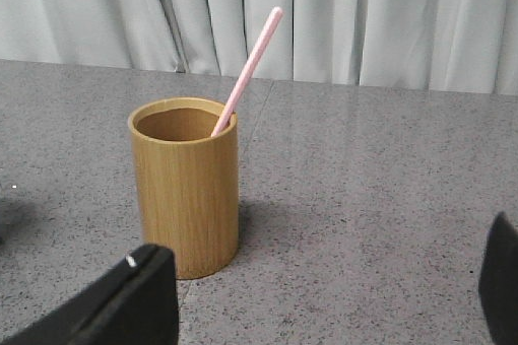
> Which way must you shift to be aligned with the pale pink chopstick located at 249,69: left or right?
Left
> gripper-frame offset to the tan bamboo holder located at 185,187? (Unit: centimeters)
Left 10.3 centimeters / down 9.5 centimeters / forward 24.1 centimeters
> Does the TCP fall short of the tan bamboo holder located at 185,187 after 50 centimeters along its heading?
No
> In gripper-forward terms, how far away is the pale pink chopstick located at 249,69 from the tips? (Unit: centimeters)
About 27.8 centimeters
